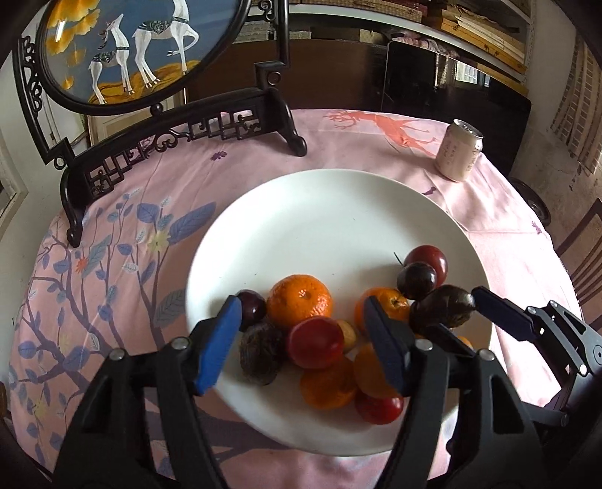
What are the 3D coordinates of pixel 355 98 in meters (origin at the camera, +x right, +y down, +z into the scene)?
(0.241, -0.620, 0.865)

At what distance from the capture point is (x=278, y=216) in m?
0.23

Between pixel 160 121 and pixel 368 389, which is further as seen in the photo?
pixel 160 121

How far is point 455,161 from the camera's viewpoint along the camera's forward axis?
28.4 centimetres

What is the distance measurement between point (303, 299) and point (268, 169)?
8.30 inches

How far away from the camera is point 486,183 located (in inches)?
12.16

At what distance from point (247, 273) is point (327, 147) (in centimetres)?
24.6

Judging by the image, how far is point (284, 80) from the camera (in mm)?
813

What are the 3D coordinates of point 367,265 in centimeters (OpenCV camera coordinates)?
(6.1, 2.4, 20.5)

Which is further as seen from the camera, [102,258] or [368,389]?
[102,258]

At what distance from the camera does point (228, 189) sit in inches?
10.68

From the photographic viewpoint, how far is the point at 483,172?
326 mm

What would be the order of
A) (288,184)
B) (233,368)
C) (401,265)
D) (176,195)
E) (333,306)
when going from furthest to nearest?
1. (176,195)
2. (288,184)
3. (401,265)
4. (333,306)
5. (233,368)

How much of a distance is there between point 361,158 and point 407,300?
0.24 m

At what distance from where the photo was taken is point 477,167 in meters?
0.34

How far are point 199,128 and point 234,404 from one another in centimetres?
34.2

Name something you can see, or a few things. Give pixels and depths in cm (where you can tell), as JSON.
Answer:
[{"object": "white plate", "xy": [320, 211], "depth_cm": 23.7}, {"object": "dark passion fruit", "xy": [442, 307], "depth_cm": 12.0}, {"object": "round deer painting", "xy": [124, 49]}, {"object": "pale drink can", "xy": [459, 151], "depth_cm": 26.7}]

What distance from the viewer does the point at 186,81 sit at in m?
0.23
